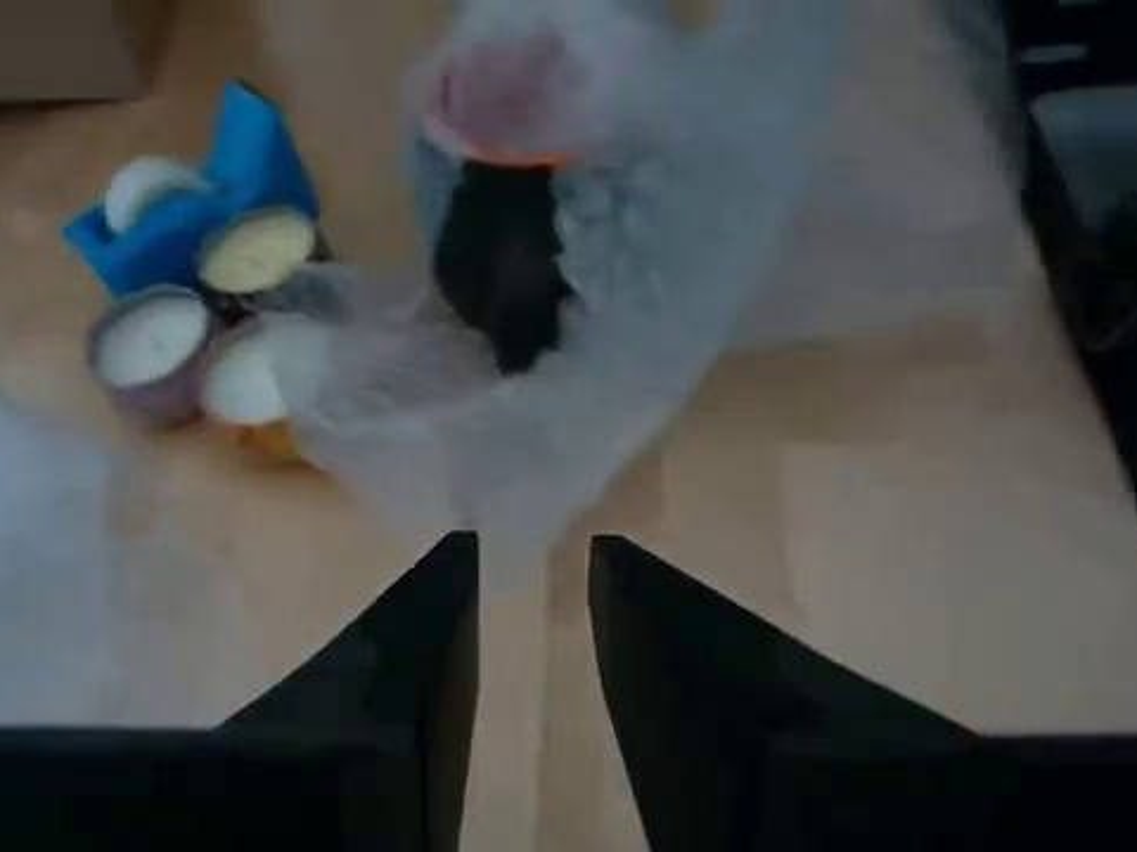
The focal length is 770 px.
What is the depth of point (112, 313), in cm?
35.4
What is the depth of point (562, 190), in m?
0.251
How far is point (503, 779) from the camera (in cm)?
25.5
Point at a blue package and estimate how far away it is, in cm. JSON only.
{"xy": [138, 259], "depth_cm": 35.7}
